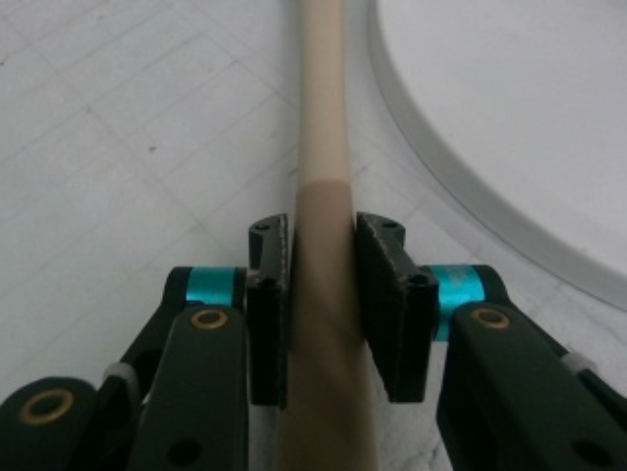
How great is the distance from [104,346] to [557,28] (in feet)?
0.536

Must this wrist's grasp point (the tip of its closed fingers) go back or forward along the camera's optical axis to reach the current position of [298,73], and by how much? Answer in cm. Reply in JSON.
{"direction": "forward", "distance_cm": 2.9}

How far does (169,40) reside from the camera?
146 millimetres

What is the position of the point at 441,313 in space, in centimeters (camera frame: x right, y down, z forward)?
(2.1, 1.3, 7.3)

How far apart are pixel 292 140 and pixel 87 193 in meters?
0.063

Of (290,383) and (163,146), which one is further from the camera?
(163,146)

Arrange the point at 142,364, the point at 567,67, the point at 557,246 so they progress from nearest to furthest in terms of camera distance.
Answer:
the point at 142,364, the point at 557,246, the point at 567,67

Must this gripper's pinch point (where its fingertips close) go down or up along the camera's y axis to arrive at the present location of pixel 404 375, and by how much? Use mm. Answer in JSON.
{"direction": "down", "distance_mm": 17}

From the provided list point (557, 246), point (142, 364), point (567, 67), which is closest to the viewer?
point (142, 364)

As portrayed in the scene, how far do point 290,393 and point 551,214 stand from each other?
8.0 cm

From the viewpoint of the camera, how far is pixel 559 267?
114mm

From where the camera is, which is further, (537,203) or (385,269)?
(537,203)

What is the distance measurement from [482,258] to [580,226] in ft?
0.077

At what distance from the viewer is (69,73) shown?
0.453 ft

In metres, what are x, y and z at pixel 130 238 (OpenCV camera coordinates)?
(-0.051, 0.001, 0.115)

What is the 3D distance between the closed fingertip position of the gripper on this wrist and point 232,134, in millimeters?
49

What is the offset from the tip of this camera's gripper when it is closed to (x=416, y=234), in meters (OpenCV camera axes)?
(0.028, -0.007, 0.007)

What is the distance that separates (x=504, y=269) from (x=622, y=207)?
32mm

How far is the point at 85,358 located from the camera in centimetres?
10.1

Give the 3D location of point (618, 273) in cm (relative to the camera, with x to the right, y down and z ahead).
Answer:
(7.2, 0.9, 10.7)

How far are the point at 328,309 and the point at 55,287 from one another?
0.075 m

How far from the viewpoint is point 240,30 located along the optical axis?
150 millimetres

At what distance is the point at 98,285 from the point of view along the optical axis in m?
0.109

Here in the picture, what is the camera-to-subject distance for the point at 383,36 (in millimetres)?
136

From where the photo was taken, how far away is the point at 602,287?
4.37 inches

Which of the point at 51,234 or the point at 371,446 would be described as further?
the point at 51,234

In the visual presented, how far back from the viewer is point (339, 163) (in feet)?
0.331
